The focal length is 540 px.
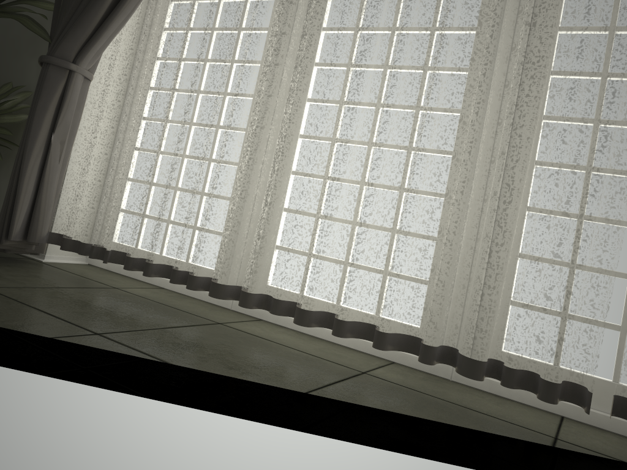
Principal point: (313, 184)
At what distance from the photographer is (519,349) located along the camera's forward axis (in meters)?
1.56

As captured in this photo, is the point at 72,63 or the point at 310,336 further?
the point at 72,63

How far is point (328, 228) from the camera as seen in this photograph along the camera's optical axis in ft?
6.16

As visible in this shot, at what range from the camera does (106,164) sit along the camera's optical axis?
2.51 metres

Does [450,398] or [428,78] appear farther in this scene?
[428,78]

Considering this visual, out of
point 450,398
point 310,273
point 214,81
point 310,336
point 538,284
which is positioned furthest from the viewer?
point 214,81

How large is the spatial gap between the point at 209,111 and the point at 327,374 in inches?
48.5

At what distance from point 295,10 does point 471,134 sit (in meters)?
0.89

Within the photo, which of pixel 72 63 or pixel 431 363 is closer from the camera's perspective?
pixel 431 363

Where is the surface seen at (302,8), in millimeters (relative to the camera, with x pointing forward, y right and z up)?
(2180, -43, 709)

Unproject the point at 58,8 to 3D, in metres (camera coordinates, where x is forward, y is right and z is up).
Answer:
(2.69, -1.27, 0.87)

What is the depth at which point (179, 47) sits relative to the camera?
2.48m

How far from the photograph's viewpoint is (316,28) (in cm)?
205

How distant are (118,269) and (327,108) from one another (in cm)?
150

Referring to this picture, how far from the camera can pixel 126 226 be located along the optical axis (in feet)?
7.91

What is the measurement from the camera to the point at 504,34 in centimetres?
177

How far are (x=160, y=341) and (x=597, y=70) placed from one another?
1.56 meters

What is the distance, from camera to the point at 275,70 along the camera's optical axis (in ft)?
6.94

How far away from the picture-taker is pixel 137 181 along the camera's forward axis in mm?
2424

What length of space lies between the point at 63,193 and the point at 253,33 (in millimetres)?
1269

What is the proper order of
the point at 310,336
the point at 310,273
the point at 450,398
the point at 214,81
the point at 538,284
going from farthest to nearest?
the point at 214,81, the point at 310,336, the point at 310,273, the point at 450,398, the point at 538,284

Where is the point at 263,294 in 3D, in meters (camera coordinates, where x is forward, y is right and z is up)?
(2.03, -0.19, -0.42)

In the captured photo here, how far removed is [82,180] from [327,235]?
132 cm
